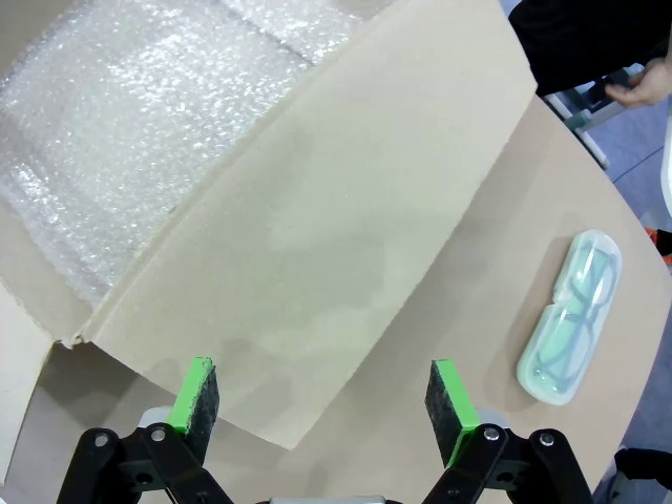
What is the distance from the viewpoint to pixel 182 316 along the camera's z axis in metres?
0.146

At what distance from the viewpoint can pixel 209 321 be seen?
0.153m

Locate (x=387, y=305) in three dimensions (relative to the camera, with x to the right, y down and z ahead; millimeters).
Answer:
(28, 25, 206)

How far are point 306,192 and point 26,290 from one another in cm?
13.4

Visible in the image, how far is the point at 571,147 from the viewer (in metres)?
0.306

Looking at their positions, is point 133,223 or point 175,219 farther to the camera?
point 133,223

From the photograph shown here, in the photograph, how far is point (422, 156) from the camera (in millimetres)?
195

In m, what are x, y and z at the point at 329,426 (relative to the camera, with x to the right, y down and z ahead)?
(-0.005, 0.113, 0.239)

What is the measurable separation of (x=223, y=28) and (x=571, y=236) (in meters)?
0.338

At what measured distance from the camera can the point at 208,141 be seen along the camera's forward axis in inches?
9.14

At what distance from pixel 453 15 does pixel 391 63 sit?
2.67 inches

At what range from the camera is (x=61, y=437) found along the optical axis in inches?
7.82

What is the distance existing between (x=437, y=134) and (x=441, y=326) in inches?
5.28

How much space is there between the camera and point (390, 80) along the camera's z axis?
17.4 cm

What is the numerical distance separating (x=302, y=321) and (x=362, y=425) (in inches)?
4.41

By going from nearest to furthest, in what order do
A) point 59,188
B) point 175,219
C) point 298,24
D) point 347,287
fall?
point 175,219 → point 347,287 → point 59,188 → point 298,24

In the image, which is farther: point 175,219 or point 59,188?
point 59,188

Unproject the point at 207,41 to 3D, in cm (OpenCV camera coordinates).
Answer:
(-9.6, -16.2, 24.0)

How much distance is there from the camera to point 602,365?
29.3 cm

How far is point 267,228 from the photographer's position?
0.517ft

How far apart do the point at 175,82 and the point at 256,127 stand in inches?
5.37

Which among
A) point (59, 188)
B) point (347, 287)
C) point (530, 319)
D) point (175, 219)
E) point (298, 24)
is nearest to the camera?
point (175, 219)

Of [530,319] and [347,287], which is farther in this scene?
[530,319]
